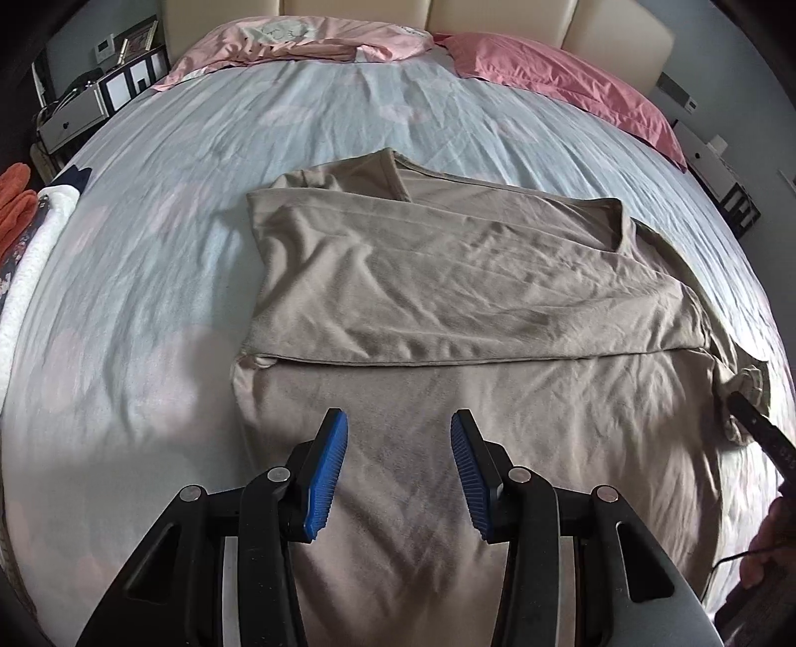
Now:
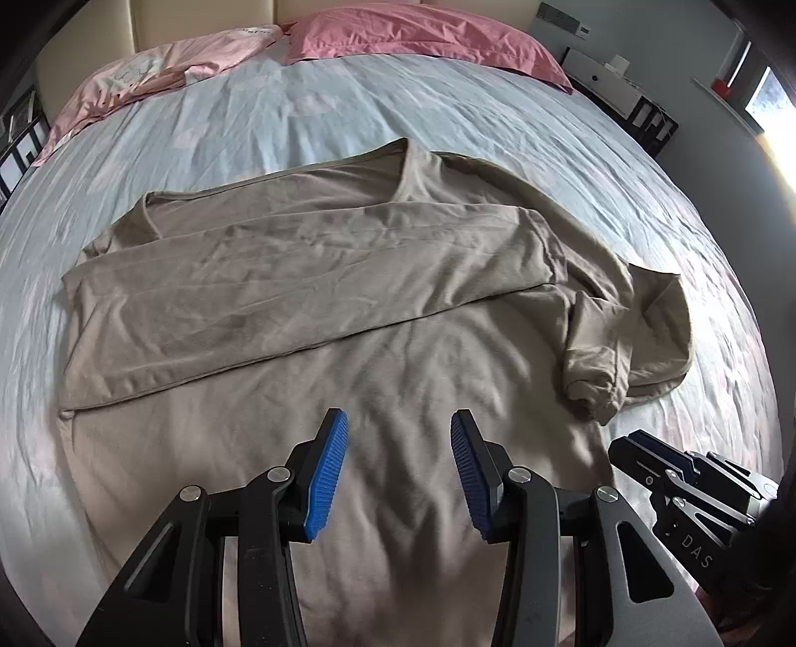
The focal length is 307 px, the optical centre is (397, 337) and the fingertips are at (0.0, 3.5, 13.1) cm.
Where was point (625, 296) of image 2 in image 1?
[732, 368]
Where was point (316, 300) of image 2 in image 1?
[596, 320]
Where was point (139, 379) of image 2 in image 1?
[424, 346]
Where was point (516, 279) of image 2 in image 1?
[690, 339]
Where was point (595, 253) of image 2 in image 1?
[718, 330]
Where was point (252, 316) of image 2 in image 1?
[554, 318]
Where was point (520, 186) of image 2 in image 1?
[682, 265]
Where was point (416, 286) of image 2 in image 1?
[642, 329]
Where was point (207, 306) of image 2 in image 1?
[492, 292]
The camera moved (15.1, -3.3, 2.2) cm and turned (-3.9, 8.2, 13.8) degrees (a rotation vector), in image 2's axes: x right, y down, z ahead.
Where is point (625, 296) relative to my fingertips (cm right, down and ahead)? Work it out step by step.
In image 1: (732, 368)
Lens distortion: too large to triangulate
Depth by eye ≈ 22.0 cm
Right of the camera ≈ 20.6 cm
Down from the camera ≈ -3.6 cm
Offset = (right, down, depth) − fingertips = (20.6, -3.6, 22.0) − (0.0, 3.5, 13.1) = (20.6, -7.1, 8.9) cm
Would the fingertips close on that exact spot? no
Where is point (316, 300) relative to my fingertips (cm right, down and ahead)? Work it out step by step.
In image 1: (596, 320)
Lens distortion: too large to triangulate
Depth by eye ≈ 17.9 cm
Right of the camera ≈ -4.9 cm
Down from the camera ≈ -2.2 cm
Offset = (right, down, depth) − fingertips = (-4.9, -2.2, 17.9) − (0.0, 3.5, 13.1) = (-4.9, -5.7, 4.8) cm
Would the fingertips close on that exact spot? no
